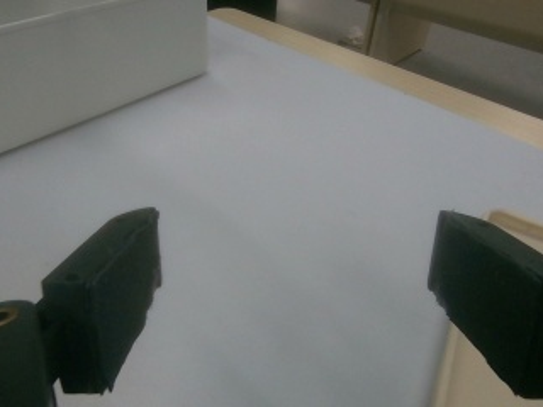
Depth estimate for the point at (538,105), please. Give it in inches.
66.8in
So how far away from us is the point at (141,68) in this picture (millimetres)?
338mm
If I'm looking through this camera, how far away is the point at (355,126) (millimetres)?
342mm
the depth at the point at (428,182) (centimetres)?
29.0cm
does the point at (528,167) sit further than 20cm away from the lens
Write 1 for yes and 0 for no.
1
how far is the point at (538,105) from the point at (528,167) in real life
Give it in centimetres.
176.3cm
